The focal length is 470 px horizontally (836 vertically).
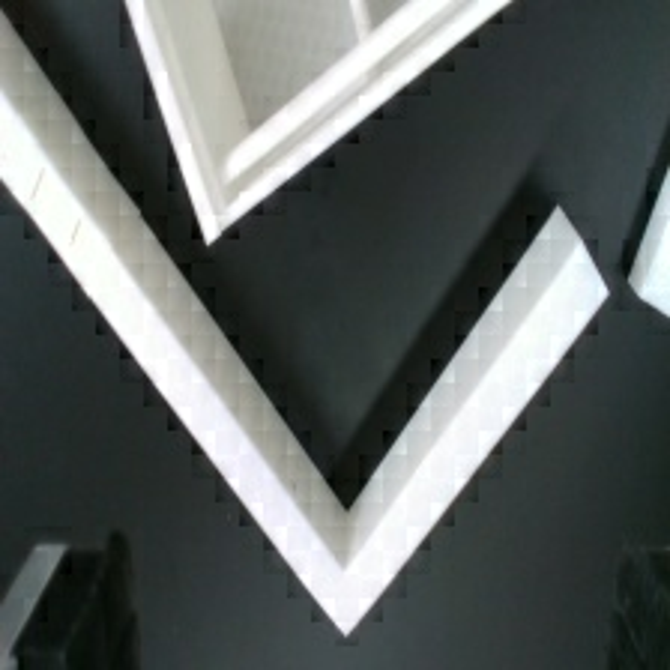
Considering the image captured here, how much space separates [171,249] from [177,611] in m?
0.143

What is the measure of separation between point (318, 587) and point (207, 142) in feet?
0.495

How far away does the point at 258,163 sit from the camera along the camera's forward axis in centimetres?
18.5

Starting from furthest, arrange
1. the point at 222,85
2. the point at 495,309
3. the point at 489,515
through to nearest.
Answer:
the point at 489,515
the point at 495,309
the point at 222,85

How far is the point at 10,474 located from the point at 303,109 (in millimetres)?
244

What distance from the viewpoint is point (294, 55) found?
0.223 m

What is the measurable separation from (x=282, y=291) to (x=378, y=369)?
0.058m

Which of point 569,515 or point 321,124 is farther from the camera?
point 569,515

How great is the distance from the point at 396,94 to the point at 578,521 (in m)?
0.175

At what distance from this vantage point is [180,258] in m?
0.252

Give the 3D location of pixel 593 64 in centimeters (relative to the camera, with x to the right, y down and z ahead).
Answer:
(11.6, -6.8, 21.6)

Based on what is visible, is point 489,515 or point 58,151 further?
point 489,515

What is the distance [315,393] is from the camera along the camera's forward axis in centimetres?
26.6

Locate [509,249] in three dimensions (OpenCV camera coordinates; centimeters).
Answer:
(8.6, -2.3, 23.9)

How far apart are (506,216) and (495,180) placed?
0.012 meters

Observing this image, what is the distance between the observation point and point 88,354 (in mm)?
270

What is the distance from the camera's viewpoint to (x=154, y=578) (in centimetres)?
30.7

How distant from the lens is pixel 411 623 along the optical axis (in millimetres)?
301

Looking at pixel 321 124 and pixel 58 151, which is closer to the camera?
pixel 321 124

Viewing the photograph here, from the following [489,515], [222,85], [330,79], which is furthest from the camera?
[489,515]

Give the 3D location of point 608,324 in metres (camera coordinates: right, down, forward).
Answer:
(0.139, -0.002, 0.245)

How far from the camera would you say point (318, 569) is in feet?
0.850

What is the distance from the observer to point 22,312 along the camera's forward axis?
10.52 inches
